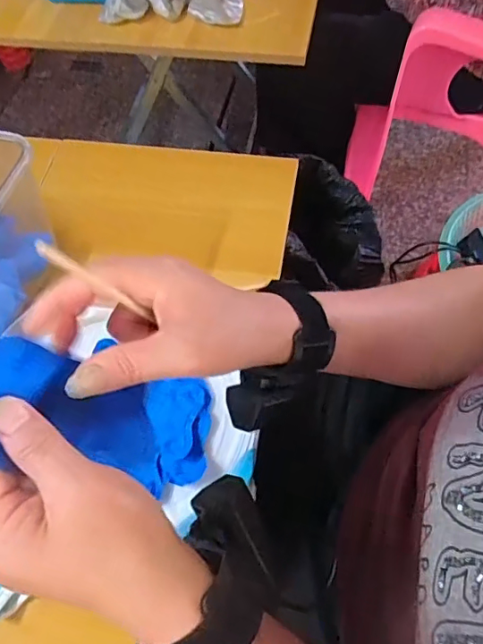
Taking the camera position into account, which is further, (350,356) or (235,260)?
(235,260)

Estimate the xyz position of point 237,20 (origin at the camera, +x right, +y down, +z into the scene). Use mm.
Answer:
(-5, -417, 683)

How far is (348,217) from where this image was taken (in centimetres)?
87.0

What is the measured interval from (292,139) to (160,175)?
0.532 meters

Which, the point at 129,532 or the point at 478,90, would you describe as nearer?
the point at 129,532

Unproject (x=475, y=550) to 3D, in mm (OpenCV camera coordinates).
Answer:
(116, 112, 264)

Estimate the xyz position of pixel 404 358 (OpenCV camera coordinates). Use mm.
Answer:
(119, 26, 379)

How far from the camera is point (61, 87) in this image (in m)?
1.335

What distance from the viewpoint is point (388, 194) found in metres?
1.105

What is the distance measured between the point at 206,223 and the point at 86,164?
15.5cm

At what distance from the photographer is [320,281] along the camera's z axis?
0.763m

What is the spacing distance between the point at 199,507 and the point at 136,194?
14.31 inches

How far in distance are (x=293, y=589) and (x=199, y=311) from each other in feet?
0.783

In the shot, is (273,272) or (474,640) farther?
(273,272)

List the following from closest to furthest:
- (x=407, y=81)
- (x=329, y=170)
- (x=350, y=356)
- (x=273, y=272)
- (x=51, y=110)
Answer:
(x=350, y=356) → (x=273, y=272) → (x=407, y=81) → (x=329, y=170) → (x=51, y=110)

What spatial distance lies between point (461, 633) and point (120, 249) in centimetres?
44.0

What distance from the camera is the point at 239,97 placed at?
1.205m

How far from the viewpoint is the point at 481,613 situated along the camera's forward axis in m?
0.247

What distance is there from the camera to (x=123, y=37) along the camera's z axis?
703 mm

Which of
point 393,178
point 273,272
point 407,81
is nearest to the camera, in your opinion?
point 273,272

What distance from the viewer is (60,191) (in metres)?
0.555

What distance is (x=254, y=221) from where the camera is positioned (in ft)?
1.808

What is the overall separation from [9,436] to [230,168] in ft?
1.312
